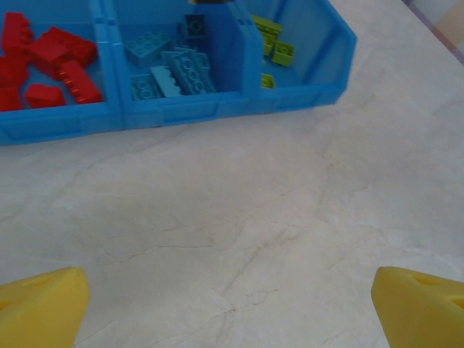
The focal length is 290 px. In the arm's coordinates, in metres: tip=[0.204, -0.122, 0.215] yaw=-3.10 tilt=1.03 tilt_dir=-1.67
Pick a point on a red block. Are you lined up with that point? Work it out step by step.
Red block: pixel (40, 96)
Where the gripper would land if lowered straight down: (177, 327)
Offset right in the picture: about -0.171 m
Offset up in the picture: about 0.218 m
Picture right, in the arm's axes = (cos(yaw), sin(yaw)) = (cos(-3.10), sin(-3.10)) = (-0.999, -0.042)
Picture up, in the arm's axes = (-sin(yaw), cos(yaw)) = (0.042, -0.999)
Move = offset right * picture right + offset up * picture up = -0.171 * (-0.999, -0.042) + 0.218 * (0.042, -0.999) = (0.180, -0.211) m
Goal = tip + move = (0.204, -0.122) + (0.180, -0.211) = (0.384, -0.333) m
Length of the move = sqrt(0.180^2 + (-0.211)^2) = 0.277 m
Lined up (within 0.02 m)? 0.277 >= 0.02, so no
